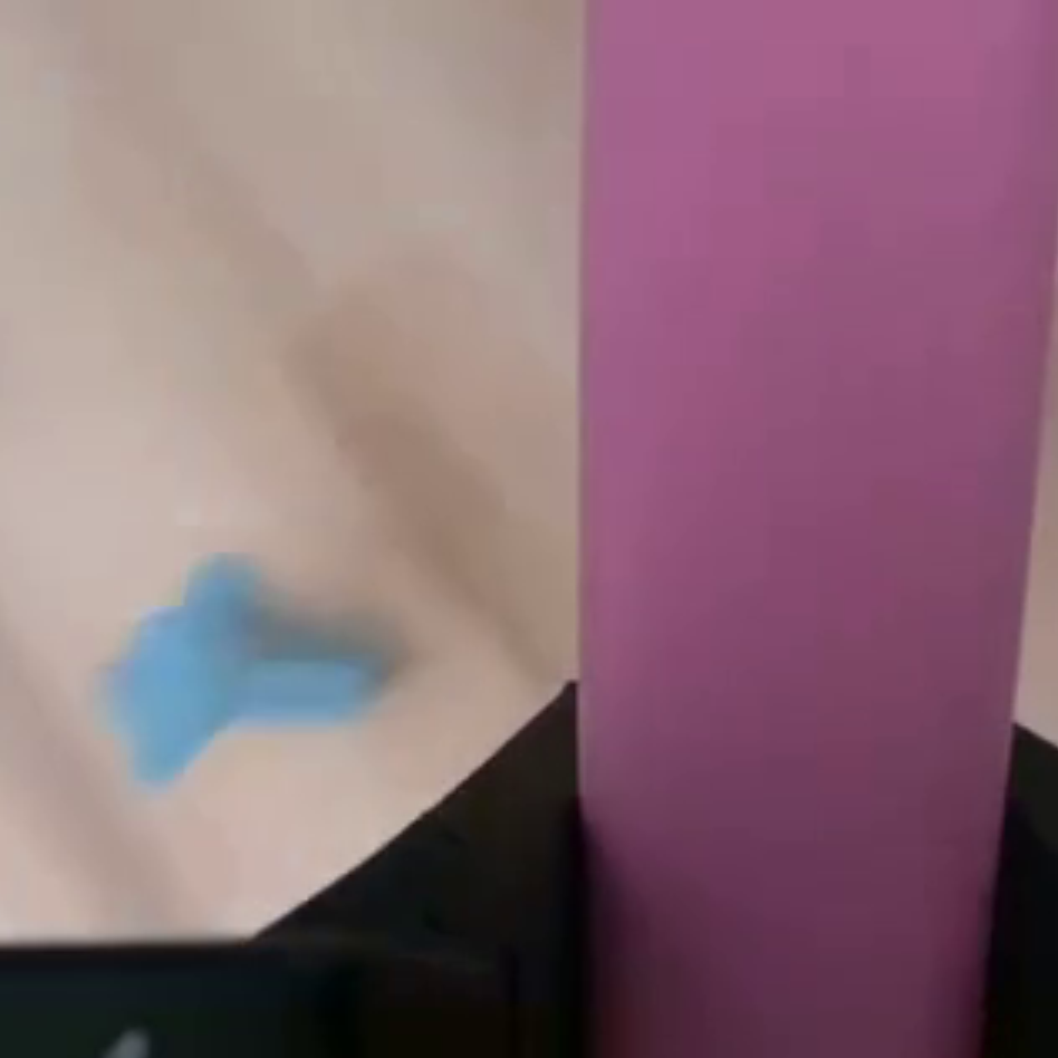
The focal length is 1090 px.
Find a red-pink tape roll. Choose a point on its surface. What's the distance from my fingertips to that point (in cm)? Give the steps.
Where the fingertips would meet: at (765, 739), depth ≈ 11.0 cm
Red-pink tape roll: at (825, 68), depth ≈ 7.0 cm
Ahead = object depth − fingertip depth = 7.0 − 11.0 = -4.0 cm
Right of the fingertips ≈ 0.0 cm
Down from the fingertips ≈ -5.0 cm
Distance = √(ahead² + right² + down²) = √((-4.0)² + 0.0² + (-5.0)²) = 6.4 cm
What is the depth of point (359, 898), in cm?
6.3
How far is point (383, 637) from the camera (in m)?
0.248
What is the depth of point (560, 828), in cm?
7.4
